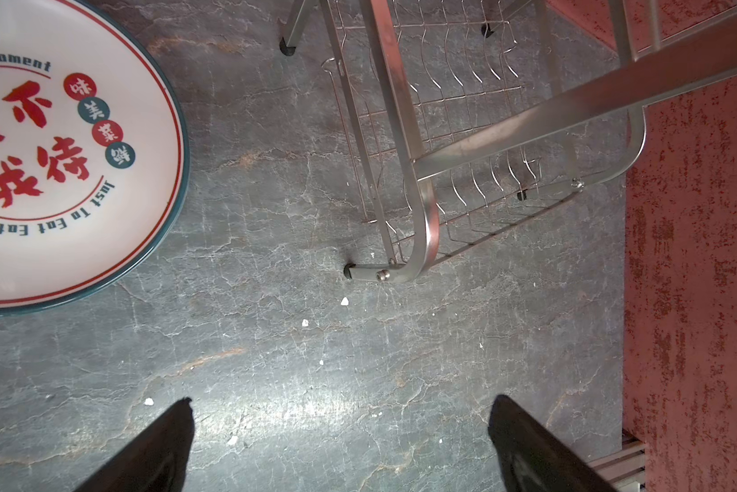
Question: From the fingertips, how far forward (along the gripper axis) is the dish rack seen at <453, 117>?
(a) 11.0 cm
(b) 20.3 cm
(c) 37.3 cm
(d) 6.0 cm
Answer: c

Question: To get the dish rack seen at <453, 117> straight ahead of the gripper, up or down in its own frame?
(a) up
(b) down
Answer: a

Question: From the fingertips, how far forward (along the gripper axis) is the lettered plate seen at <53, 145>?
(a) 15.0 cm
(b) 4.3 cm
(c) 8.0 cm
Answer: a

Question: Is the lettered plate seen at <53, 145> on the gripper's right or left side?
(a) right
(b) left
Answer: b

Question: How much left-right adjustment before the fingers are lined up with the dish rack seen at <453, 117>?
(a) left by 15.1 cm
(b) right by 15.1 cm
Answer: b

